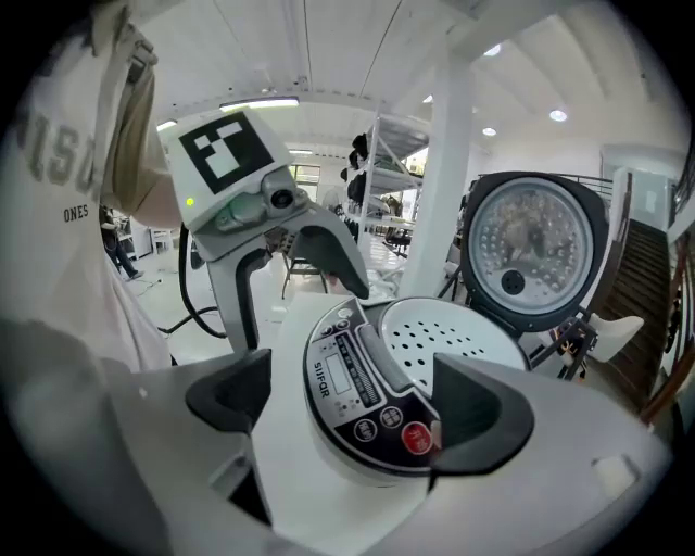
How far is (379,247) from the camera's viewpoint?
7.492 feet

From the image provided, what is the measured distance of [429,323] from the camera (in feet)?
1.01

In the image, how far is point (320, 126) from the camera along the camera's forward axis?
2.82 metres

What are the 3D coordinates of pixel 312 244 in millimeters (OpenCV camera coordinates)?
(-45, -32, 175)

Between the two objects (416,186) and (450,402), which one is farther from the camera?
(416,186)

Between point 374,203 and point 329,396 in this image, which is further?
point 374,203

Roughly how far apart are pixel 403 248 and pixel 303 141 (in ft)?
11.73

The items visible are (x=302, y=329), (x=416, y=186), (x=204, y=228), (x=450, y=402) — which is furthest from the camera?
(x=416, y=186)

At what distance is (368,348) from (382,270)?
141.5 centimetres

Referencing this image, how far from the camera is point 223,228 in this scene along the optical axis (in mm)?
114

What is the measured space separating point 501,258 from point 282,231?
37.2cm

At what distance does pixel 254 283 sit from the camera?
2083mm

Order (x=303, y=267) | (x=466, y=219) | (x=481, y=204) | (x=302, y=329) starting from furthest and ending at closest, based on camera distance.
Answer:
(x=303, y=267)
(x=302, y=329)
(x=466, y=219)
(x=481, y=204)

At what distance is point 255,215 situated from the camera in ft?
0.40

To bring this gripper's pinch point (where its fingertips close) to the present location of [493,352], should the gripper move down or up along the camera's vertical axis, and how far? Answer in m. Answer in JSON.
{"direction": "down", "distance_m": 0.085}

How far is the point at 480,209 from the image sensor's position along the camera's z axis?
0.27 meters

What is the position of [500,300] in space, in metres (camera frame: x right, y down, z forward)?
(0.287, 0.052, 0.254)

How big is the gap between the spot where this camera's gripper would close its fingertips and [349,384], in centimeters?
4.1

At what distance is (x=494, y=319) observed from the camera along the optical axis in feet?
0.85

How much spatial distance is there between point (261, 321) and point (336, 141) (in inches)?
170.41

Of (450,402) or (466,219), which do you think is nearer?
(450,402)

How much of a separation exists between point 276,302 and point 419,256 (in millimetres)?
1601

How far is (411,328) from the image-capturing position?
28.8cm

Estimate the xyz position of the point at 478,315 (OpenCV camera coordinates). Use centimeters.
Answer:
(24.3, 8.1, 26.7)

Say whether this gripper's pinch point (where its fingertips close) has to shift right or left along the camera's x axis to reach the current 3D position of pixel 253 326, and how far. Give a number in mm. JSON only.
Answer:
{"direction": "left", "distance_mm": 80}

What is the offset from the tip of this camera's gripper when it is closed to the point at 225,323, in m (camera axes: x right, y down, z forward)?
(-0.102, -0.011, 0.009)

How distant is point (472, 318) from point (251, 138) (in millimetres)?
419
